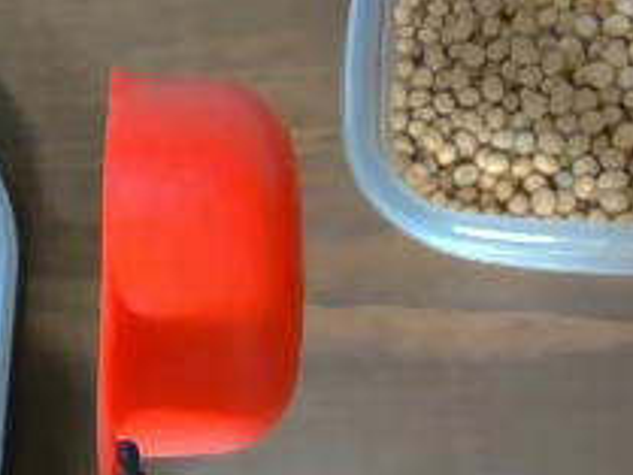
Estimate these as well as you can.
For this image, determine the depth of pixel <619, 385>.

around 334 mm

What's the z-distance of pixel <334, 225> from the camera?

around 363 mm

Pixel <304, 134> is how far from the camera?

around 373 mm

